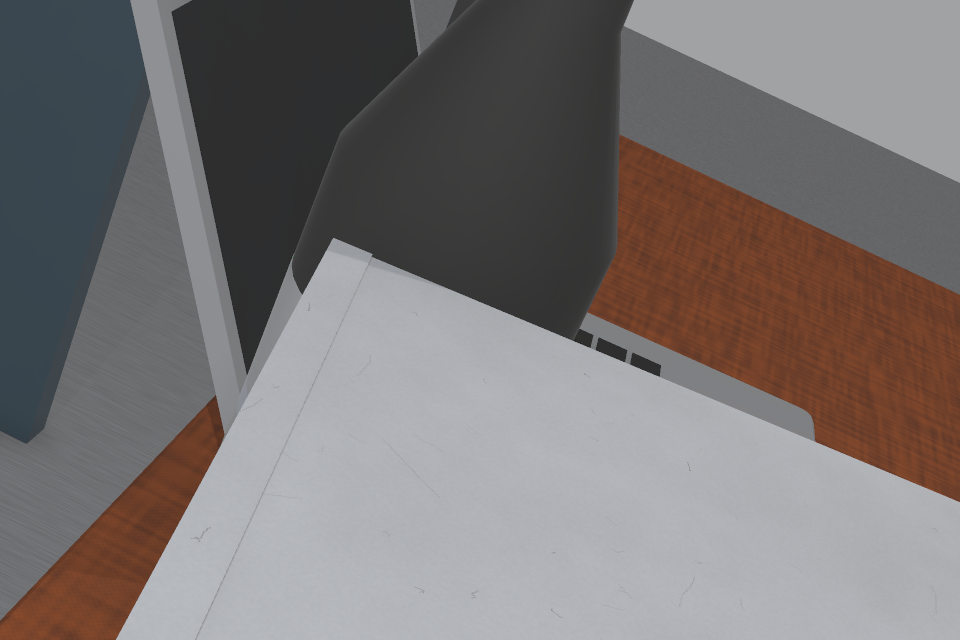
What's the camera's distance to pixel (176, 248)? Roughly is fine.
Approx. 231 cm.
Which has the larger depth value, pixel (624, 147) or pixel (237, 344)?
Pixel (624, 147).
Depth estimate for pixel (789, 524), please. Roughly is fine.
Approx. 31 cm.
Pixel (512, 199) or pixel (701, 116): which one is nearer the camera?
Pixel (512, 199).
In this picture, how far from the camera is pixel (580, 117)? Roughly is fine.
Approx. 35 cm.
